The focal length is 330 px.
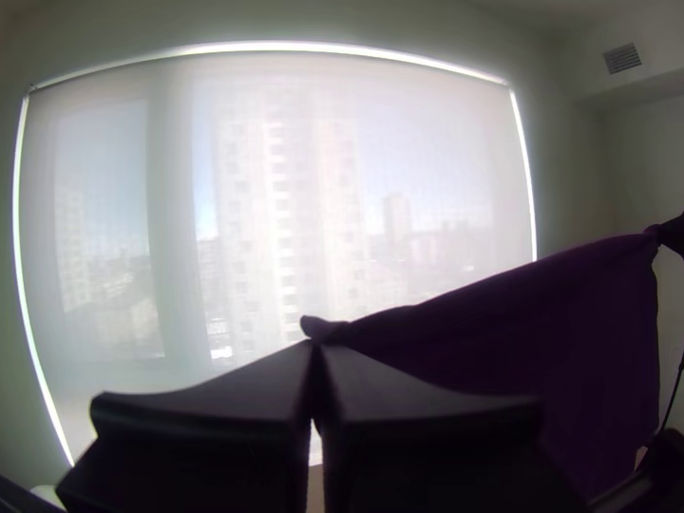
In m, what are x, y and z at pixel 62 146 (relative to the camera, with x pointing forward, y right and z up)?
(0.680, -0.835, 0.344)

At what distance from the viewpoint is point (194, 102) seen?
2.639 ft

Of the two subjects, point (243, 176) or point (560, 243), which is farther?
point (560, 243)

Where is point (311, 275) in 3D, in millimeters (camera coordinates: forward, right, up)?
(940, -88, -56)

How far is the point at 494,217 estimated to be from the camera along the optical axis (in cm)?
112.3

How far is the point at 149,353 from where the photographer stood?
80.5cm

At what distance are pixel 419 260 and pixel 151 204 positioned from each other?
82.7 centimetres

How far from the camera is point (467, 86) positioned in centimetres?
106.8

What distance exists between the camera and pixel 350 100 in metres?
0.942

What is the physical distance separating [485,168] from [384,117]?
1.416 ft

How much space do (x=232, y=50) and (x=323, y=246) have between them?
673 millimetres

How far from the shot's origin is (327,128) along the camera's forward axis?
92.7 centimetres

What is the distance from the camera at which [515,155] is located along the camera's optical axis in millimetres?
1145

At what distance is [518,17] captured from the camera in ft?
3.725

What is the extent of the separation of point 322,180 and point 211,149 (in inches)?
13.11

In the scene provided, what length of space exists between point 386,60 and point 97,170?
983mm

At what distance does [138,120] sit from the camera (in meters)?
0.756

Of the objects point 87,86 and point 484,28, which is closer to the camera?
point 87,86

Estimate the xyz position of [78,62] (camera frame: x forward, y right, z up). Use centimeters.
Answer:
(65.2, -82.6, 64.2)

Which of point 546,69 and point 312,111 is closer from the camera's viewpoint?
point 312,111

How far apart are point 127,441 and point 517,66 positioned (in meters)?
1.640
